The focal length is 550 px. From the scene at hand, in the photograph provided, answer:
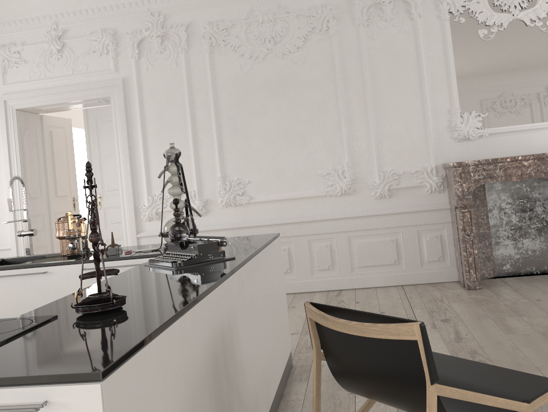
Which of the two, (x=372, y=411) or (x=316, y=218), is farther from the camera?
(x=316, y=218)

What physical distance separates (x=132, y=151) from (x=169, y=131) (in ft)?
1.62

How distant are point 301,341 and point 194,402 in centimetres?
269

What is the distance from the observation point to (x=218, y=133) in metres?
6.13

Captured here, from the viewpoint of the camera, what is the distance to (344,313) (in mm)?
1960

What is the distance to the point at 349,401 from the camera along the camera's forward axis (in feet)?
10.2

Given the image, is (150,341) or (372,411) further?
(372,411)

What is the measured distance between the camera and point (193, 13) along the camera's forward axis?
6.11 metres

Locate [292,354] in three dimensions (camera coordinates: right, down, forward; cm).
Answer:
(13, 105, 401)

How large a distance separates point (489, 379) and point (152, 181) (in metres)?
4.77

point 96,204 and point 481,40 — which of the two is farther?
point 481,40

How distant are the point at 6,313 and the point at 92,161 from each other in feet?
12.6

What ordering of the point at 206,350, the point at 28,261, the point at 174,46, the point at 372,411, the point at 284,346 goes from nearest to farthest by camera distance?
the point at 206,350 → the point at 372,411 → the point at 284,346 → the point at 28,261 → the point at 174,46

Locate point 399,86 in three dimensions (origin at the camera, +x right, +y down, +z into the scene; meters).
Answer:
(1.34, -1.27, 5.82)

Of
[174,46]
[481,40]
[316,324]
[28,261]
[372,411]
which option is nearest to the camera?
[316,324]

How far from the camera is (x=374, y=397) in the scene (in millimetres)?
2047

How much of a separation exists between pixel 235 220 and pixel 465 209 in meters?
2.43

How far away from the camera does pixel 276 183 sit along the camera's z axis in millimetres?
6081

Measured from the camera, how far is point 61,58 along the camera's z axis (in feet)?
20.9

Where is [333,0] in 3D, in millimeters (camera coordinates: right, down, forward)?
(656, -2246, 5866)

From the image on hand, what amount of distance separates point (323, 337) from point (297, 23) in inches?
179

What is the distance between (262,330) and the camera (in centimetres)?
286

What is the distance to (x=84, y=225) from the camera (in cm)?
362
